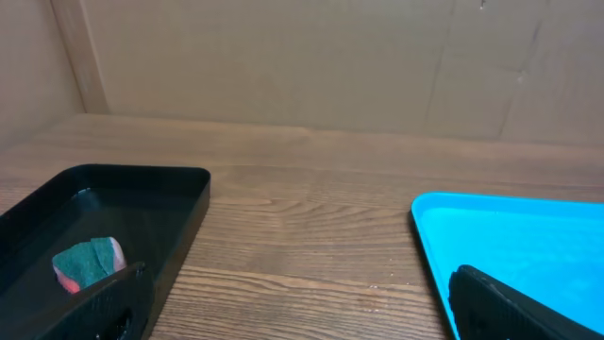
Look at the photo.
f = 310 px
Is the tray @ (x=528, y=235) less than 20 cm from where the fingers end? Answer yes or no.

No.

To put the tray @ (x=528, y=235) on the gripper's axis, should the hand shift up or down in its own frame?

Down.

